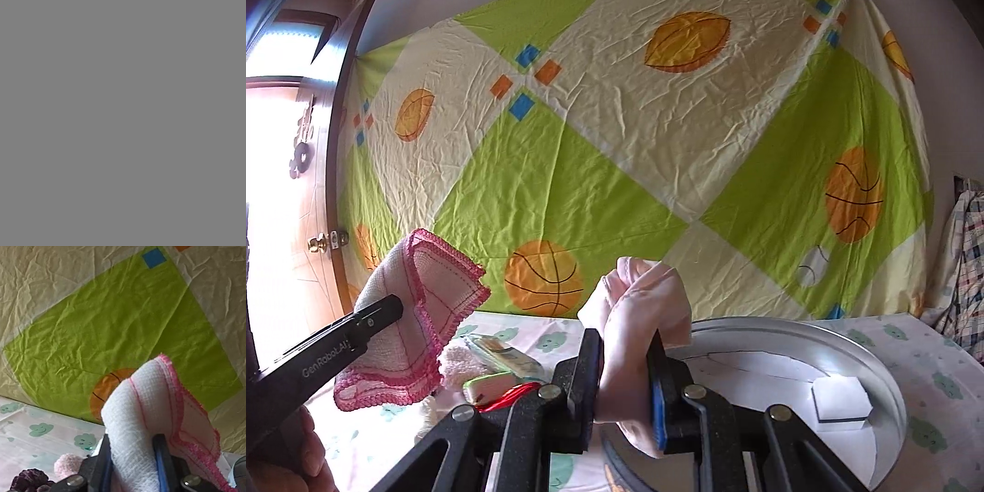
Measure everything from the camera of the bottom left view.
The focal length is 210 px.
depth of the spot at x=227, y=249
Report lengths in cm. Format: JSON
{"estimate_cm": 35.8}
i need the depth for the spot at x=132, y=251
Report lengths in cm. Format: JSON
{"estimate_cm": 37.9}
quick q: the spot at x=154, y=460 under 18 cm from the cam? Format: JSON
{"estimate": true}
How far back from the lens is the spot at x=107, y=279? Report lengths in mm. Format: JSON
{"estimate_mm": 391}
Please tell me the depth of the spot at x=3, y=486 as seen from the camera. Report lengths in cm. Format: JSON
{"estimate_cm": 21.3}
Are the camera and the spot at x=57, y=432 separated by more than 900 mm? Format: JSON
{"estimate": false}
